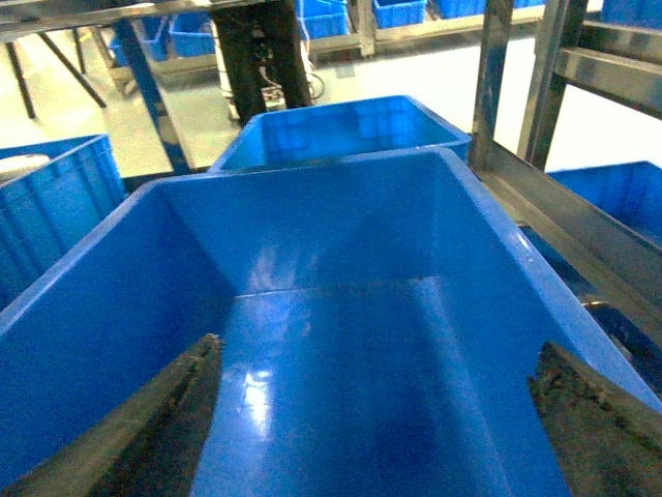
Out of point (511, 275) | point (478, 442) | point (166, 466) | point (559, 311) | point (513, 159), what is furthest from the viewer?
point (513, 159)

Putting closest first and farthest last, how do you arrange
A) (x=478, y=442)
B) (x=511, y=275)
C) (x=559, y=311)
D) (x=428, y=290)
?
(x=559, y=311) → (x=511, y=275) → (x=478, y=442) → (x=428, y=290)

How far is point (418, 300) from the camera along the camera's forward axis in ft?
1.616

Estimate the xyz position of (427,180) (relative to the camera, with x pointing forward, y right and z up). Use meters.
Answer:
(0.468, 0.101, 0.085)

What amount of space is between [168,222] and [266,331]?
171 mm

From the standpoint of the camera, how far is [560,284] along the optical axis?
0.755 ft

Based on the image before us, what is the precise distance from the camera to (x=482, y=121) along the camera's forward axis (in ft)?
2.843

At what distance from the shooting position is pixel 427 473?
32.5cm

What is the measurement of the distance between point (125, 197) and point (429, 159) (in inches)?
28.17

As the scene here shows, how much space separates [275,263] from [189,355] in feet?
1.444

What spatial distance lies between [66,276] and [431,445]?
323mm

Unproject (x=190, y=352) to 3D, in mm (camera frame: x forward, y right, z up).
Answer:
(91, -33, -21)

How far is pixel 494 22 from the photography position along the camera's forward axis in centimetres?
75.3

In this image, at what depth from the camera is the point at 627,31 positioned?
0.634 metres

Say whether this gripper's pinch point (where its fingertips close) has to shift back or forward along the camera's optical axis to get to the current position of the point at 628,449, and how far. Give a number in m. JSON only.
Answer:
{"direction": "back", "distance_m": 0.032}

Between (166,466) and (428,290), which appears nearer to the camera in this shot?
(166,466)

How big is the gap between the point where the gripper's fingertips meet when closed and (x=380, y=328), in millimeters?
370

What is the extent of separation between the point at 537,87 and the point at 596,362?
0.760 m

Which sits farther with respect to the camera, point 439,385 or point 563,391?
point 439,385

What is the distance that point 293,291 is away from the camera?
1.779 ft

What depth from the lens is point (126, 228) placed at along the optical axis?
0.405 meters

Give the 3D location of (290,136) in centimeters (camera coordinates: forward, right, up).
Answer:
(86.4, -10.1, 25.0)

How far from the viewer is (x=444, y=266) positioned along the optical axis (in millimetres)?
463

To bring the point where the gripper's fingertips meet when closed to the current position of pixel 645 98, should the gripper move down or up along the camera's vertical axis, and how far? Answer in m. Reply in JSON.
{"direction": "up", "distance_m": 0.242}

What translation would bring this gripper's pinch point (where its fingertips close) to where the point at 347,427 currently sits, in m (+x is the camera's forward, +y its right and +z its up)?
(0.268, -0.001, -0.131)

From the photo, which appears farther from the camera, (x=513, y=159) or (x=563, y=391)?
(x=513, y=159)

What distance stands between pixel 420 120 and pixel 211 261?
1.428ft
